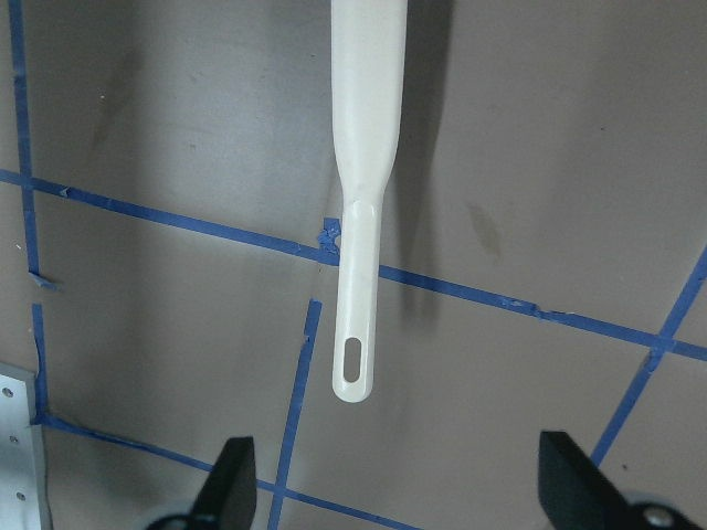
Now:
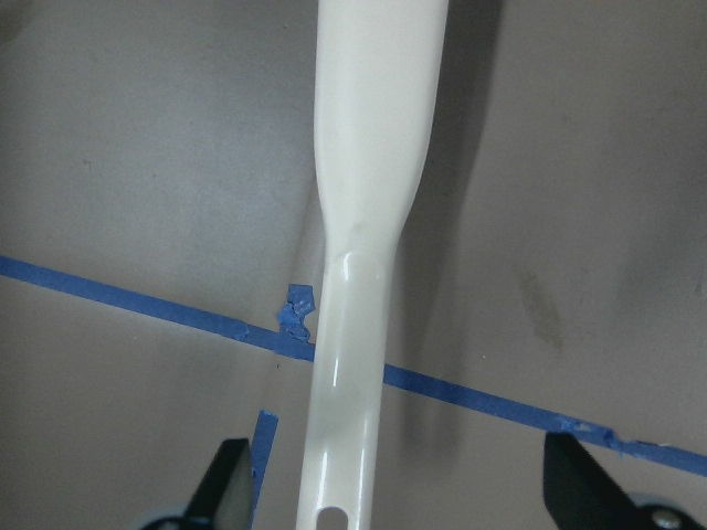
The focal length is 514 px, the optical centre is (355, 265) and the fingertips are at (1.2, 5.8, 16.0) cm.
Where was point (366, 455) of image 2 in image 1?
[370, 313]
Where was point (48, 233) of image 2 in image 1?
[170, 190]
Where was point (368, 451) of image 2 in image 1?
[371, 310]
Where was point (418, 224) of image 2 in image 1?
[403, 176]
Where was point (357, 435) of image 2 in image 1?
[365, 301]
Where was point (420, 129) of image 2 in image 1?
[393, 126]
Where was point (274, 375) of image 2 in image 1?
[318, 276]
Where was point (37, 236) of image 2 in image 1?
[162, 192]
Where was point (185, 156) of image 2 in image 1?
[254, 139]
